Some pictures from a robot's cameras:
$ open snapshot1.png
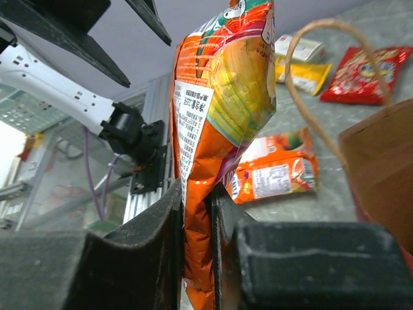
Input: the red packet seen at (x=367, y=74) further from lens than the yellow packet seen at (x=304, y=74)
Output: no
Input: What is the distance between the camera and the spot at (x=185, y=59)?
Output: It's 5.1 inches away.
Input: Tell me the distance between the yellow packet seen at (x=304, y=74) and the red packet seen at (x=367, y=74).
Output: approx 4.5 inches
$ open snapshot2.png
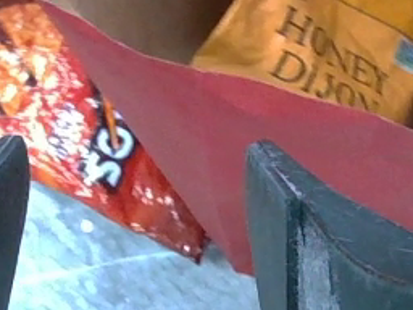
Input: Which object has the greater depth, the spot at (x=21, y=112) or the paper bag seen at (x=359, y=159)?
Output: It would be the spot at (x=21, y=112).
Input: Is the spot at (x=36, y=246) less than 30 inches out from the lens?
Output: yes
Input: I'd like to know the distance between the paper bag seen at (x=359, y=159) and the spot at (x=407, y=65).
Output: Roughly 9.1 inches in a straight line.
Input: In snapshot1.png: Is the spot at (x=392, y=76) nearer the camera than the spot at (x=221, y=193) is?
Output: no
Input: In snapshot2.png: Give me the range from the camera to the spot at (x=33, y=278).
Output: 17.1 inches from the camera.
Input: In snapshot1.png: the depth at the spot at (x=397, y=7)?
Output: Somewhere near 21.4 inches.
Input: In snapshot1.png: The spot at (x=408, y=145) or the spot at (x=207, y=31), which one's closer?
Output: The spot at (x=207, y=31).
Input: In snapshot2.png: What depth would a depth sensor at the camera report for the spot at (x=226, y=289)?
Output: Around 17.1 inches.
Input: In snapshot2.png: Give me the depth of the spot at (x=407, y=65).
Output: About 16.2 inches.
